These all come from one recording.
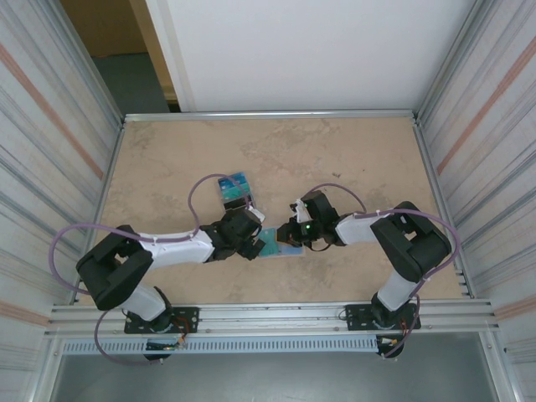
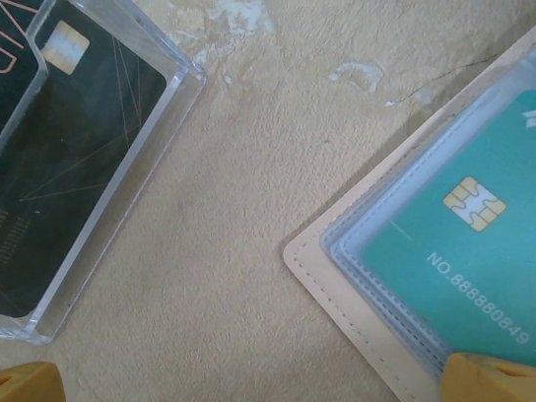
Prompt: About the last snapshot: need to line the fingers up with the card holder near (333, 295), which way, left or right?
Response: right

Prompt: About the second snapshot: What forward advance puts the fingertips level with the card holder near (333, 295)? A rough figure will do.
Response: 21 millimeters

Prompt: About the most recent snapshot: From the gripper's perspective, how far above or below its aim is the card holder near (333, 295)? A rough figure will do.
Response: up: 9 millimeters

